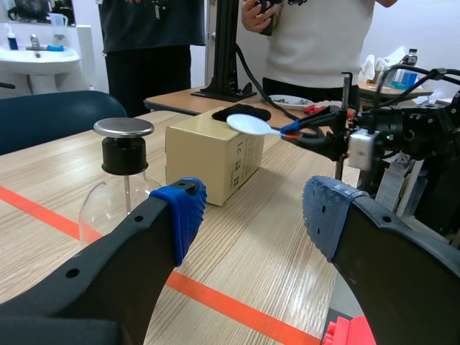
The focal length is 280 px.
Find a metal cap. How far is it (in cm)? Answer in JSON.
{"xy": [117, 127], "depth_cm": 23.6}
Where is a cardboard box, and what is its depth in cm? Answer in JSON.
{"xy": [205, 150], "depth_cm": 38.6}
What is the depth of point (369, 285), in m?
0.097
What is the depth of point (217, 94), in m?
1.118
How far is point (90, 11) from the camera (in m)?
2.307
